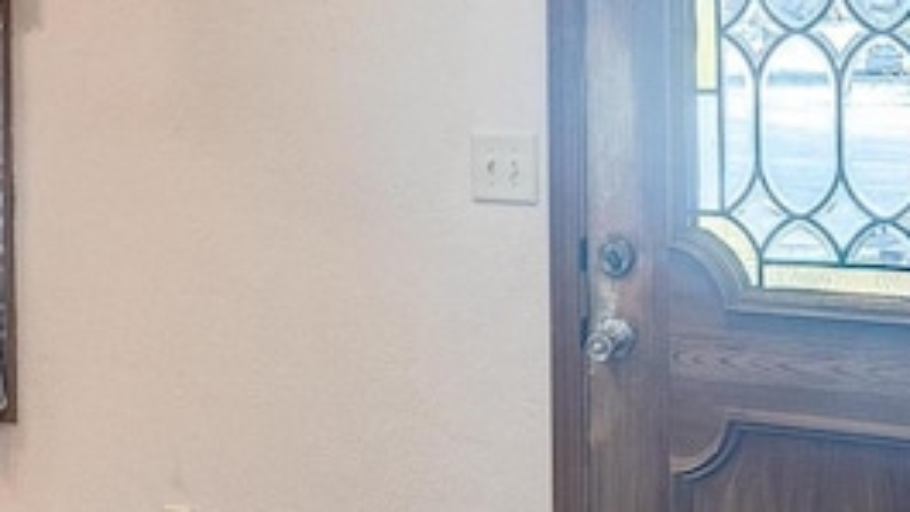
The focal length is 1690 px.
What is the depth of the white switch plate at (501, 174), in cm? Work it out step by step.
Endpoints: (505, 133), (505, 206)
Actual span ≈ 11.9 cm
Apparent span = 206 − 133 = 73 px
Distance from the camera = focal length × actual span ÷ apparent span = 1690 × 11.9 ÷ 73 = 275.5 cm
